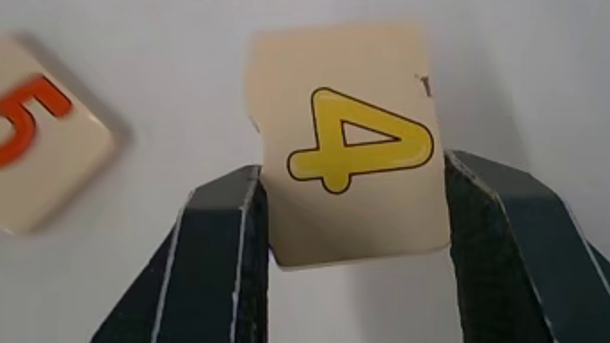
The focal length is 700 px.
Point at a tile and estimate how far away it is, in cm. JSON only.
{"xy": [342, 107], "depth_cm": 10.2}
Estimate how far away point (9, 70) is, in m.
0.137
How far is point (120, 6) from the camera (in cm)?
14.5
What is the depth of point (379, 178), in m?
0.098
